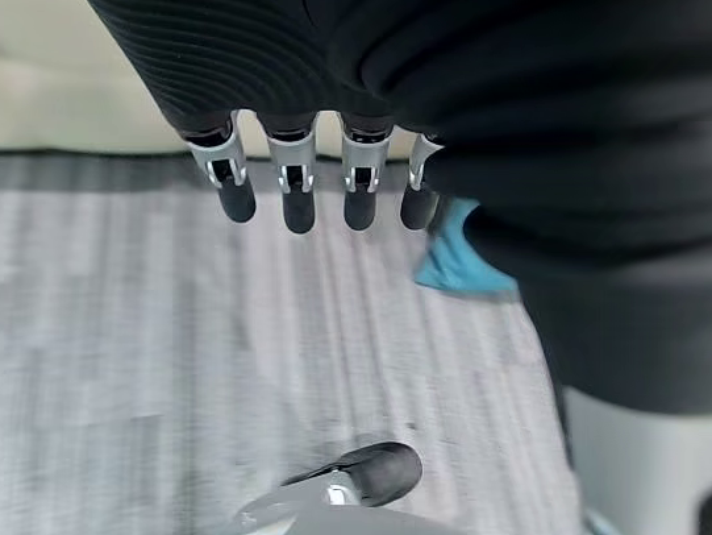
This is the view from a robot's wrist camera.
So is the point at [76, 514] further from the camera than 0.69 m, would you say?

no

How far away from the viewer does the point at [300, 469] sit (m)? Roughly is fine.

around 0.55 m

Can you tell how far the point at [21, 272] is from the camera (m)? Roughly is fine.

around 0.59 m

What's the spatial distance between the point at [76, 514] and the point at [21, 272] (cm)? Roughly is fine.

around 34 cm

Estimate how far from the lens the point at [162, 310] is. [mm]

around 600 mm

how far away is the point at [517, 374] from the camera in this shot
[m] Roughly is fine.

around 0.65 m

